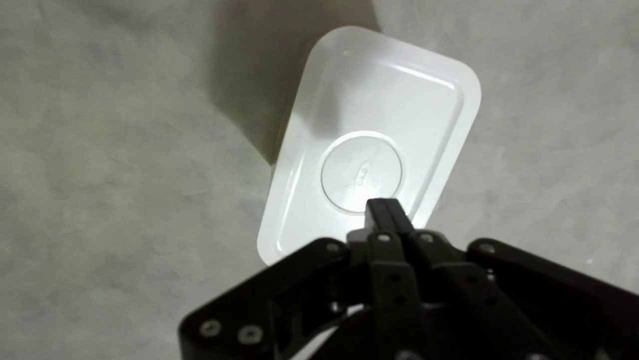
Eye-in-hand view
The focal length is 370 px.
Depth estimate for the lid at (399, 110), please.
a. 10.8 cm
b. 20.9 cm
b
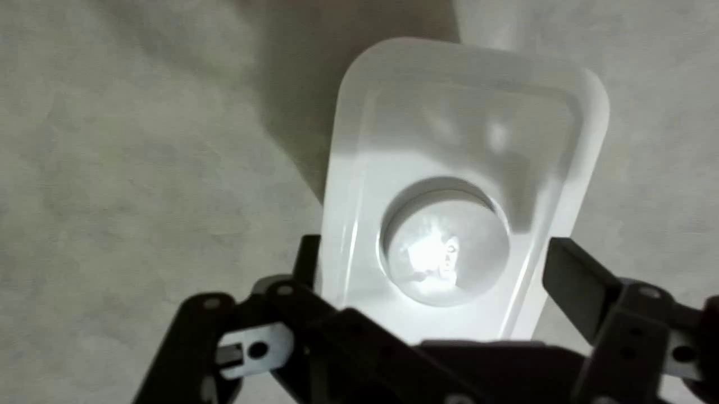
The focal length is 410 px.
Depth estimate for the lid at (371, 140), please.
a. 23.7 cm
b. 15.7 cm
b
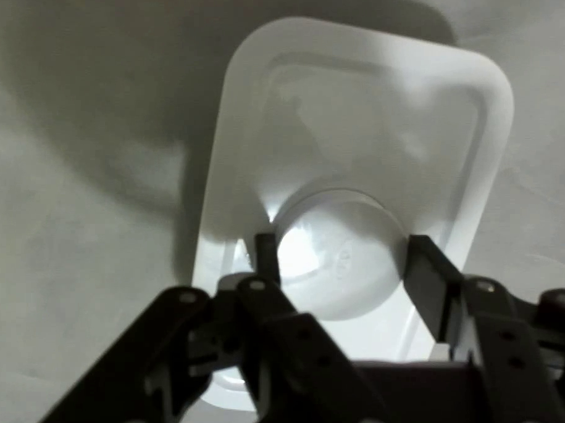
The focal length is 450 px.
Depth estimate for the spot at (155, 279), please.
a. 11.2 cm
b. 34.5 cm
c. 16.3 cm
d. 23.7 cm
d
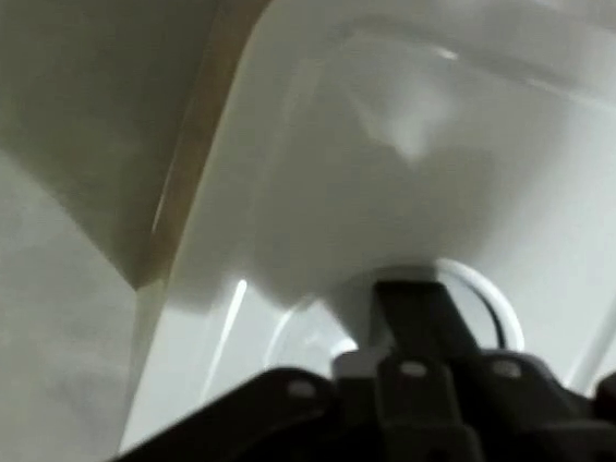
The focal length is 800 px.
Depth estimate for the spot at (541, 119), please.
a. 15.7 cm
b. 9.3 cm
a
